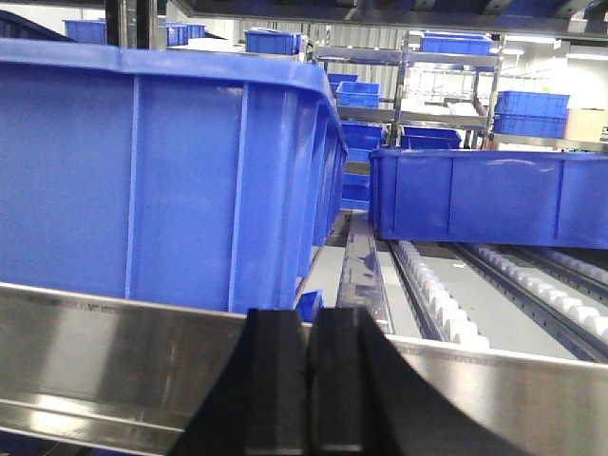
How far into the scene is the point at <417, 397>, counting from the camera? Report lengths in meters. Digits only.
0.076

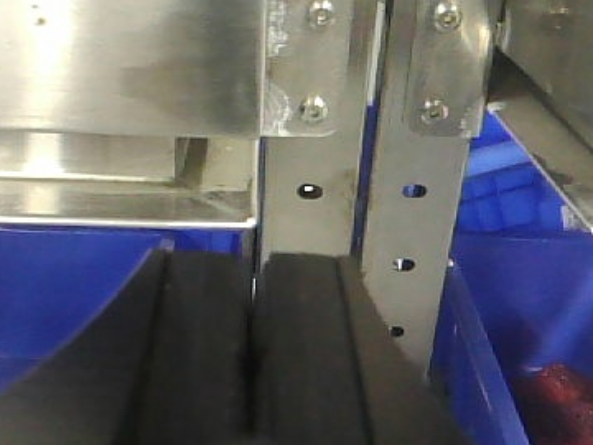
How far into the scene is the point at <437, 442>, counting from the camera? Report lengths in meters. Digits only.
0.082

